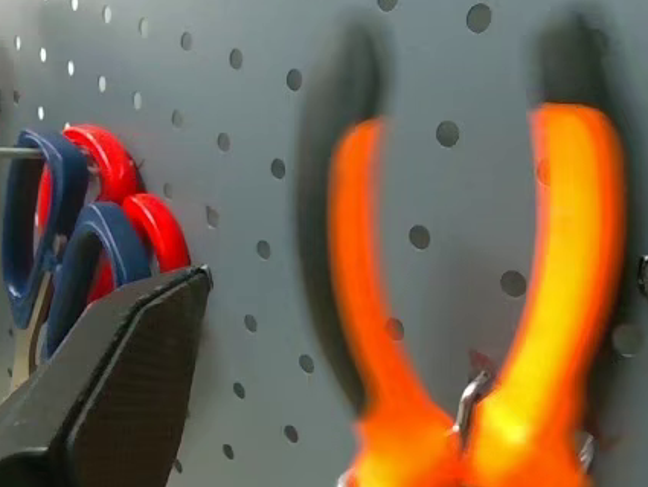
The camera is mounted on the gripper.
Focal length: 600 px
the surface at (455, 383) rearward offset from the orange-and-black pliers at (525, 383) (cm) = 2.4
3D dist the surface at (583, 98) to the orange-and-black pliers at (525, 383) (cm) = 5.2
nearer of the surface at (432, 458) and the surface at (48, 78) = surface at (432, 458)
sensor-to-surface at (513, 139) distance (cm) = 11.3
depth reading for the surface at (442, 260) (cm) = 12.8
estimated depth of the surface at (12, 139) (cm) = 27.6
